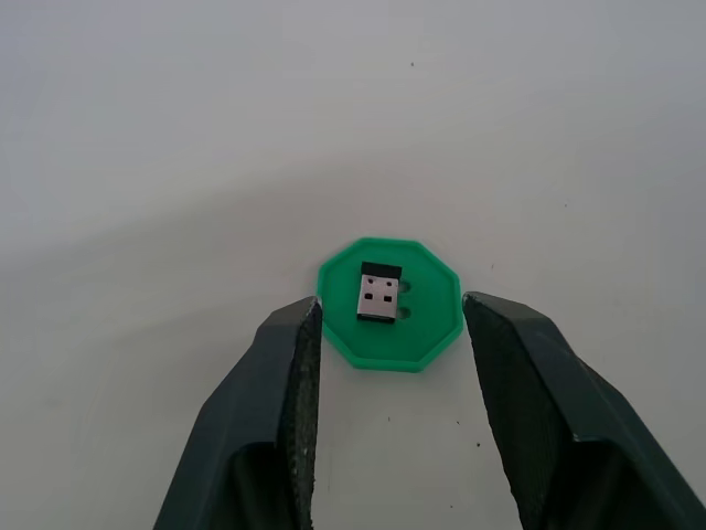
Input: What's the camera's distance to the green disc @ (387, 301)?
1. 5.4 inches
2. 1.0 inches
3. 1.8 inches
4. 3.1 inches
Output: 1
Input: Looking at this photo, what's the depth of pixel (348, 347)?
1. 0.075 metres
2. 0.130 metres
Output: 2
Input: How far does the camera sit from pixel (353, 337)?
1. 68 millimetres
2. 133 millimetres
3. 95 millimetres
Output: 2
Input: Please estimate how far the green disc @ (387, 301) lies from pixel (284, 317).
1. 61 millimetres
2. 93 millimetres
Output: 1
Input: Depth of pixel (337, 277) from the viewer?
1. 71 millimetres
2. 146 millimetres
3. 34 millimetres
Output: 2
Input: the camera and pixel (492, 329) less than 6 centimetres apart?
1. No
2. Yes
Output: 1
